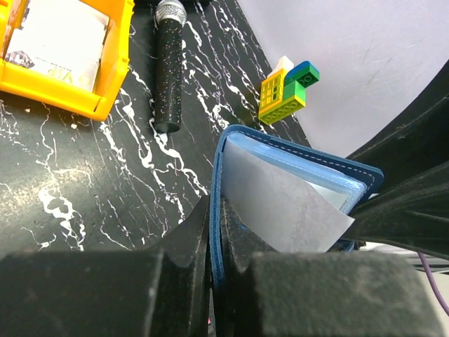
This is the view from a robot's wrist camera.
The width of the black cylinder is 4 cm.
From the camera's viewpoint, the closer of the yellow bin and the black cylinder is the yellow bin.
